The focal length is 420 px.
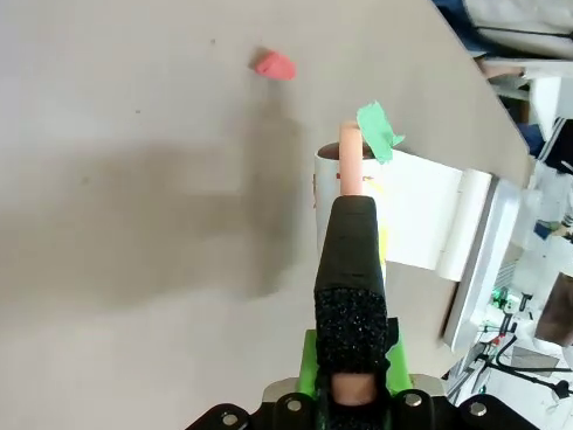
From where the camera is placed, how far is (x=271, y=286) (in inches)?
12.25

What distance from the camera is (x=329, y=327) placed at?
116mm

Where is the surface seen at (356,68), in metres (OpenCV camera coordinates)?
(0.053, -0.114, 0.314)

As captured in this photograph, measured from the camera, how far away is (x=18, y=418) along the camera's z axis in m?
0.175

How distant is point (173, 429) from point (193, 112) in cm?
21.3

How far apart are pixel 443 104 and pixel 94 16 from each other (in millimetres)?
411

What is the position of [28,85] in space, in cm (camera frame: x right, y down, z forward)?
(-10.7, -5.3, 14.7)

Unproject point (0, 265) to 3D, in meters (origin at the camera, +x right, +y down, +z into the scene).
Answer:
(-0.127, 0.022, 0.158)

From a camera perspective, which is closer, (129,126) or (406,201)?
(129,126)

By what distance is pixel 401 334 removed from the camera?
57.5cm

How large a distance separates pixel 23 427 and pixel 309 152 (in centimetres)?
25.6

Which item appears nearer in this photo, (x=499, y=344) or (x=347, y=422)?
(x=347, y=422)

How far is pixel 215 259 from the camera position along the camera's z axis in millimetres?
260

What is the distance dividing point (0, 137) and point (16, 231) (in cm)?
4.2

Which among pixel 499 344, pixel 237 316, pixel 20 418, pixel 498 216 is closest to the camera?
pixel 20 418

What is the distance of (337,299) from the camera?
0.116 meters

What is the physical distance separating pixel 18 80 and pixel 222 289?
17.8cm

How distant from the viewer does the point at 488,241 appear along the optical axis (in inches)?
33.40

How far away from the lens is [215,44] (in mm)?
212

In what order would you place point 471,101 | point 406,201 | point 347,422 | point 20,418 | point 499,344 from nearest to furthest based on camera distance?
1. point 347,422
2. point 20,418
3. point 406,201
4. point 471,101
5. point 499,344

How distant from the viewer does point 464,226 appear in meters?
0.372

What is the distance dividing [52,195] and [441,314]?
69.2 cm
